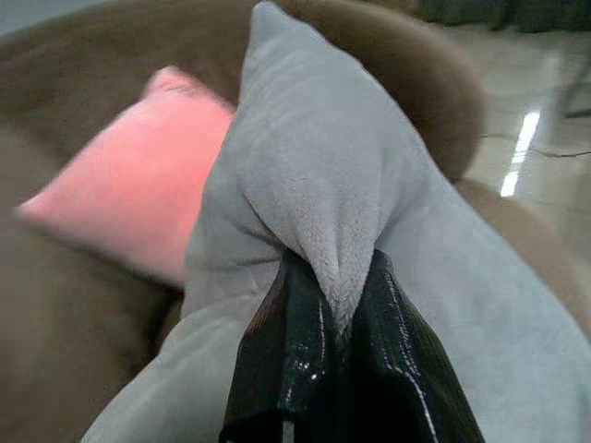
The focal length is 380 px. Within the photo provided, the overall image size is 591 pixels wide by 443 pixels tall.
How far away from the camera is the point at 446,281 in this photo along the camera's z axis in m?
0.118

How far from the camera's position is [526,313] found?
129 mm

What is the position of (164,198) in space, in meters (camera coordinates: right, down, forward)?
(-0.137, -0.024, 0.387)

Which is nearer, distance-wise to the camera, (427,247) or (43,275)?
(427,247)

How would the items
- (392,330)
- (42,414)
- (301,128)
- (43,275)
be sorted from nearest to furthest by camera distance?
(392,330) → (301,128) → (42,414) → (43,275)

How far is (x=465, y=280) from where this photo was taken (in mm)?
121

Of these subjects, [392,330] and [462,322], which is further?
[462,322]

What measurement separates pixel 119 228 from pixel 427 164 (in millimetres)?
337

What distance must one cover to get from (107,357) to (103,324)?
3.7cm

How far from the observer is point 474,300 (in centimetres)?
11.9

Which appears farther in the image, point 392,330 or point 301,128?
point 301,128

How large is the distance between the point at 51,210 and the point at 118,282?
0.109 meters

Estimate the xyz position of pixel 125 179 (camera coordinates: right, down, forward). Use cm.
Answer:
(-17.8, -4.4, 38.7)

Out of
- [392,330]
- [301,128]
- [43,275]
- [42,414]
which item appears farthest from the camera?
[43,275]

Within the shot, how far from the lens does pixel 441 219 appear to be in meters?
0.127

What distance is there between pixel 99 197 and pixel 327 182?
0.356 metres

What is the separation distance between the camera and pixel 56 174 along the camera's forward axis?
1.380 ft

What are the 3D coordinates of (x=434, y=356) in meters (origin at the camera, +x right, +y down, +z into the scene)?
(0.023, 0.023, 0.063)

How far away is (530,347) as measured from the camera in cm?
12.3

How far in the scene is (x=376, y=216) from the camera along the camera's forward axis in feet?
0.281

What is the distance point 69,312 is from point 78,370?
59 mm

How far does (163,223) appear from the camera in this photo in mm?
383
